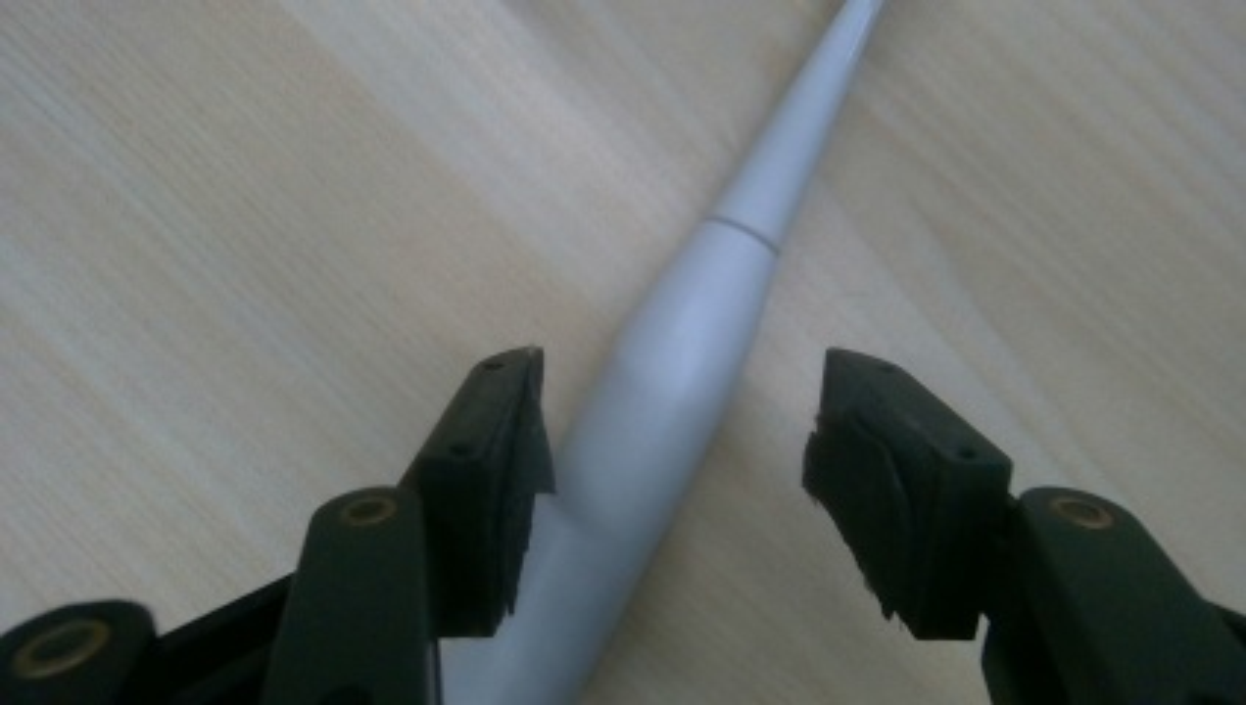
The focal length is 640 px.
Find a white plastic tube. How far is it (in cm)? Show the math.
Location: (647, 424)
Opposite edges: (628, 330), (730, 387)
Apparent size = sqrt((730 - 628)^2 + (387 - 330)^2) = 117 px
Physical size: about 2.4 cm
Depth = focal length * physical size / apparent size = 640 * 2.4 / 117 = 13.1 cm
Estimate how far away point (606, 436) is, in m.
0.123
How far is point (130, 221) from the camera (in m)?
0.132
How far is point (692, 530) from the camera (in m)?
0.134
